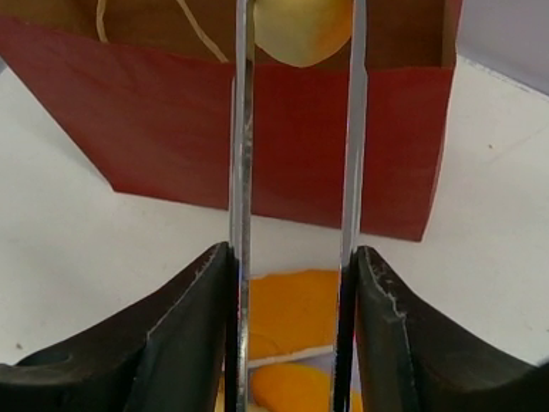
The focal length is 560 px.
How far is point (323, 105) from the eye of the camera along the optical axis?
1.063 feet

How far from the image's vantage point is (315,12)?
0.157 metres

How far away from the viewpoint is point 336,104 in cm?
31.9

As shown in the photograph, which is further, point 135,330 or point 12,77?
point 12,77

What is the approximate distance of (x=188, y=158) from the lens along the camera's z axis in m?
0.446

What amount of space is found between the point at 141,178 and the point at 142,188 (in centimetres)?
2.9

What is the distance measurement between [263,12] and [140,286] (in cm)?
42.8

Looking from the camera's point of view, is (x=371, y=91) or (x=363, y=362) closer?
(x=363, y=362)

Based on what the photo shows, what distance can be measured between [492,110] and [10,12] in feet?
1.450

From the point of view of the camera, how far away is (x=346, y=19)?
0.160m

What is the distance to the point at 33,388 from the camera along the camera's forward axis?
47 millimetres

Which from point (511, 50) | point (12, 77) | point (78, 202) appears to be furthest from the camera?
point (12, 77)

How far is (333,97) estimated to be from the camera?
31.4 centimetres

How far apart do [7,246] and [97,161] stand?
0.154 m

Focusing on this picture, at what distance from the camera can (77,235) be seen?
1.901ft

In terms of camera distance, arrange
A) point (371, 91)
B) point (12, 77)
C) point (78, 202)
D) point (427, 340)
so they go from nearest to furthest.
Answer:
1. point (427, 340)
2. point (371, 91)
3. point (78, 202)
4. point (12, 77)

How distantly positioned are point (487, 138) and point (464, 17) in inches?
5.00

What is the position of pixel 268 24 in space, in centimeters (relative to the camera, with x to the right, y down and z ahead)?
(-0.2, -5.3, 16.3)

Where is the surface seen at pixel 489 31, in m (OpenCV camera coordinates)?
(0.220, -0.178, 0.548)

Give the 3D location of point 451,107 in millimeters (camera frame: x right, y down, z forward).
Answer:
(186, -104, 569)

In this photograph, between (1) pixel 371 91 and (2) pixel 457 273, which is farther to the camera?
(2) pixel 457 273

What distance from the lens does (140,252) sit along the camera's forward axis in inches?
22.11

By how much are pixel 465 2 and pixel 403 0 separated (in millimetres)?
170
